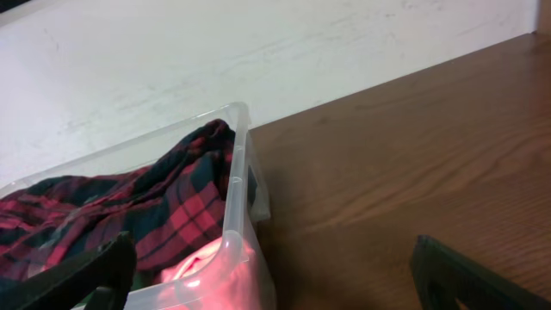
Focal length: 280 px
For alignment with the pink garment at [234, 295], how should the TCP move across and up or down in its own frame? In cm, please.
left: 2.4, down: 8.3
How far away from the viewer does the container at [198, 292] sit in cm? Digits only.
15.1
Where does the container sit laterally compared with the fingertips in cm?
left: 4.1
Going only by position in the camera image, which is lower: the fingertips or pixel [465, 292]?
pixel [465, 292]
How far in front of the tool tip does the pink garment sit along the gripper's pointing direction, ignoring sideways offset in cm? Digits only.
5.1
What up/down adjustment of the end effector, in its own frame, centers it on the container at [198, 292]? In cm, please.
down: 6.0
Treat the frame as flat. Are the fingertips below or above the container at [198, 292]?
above
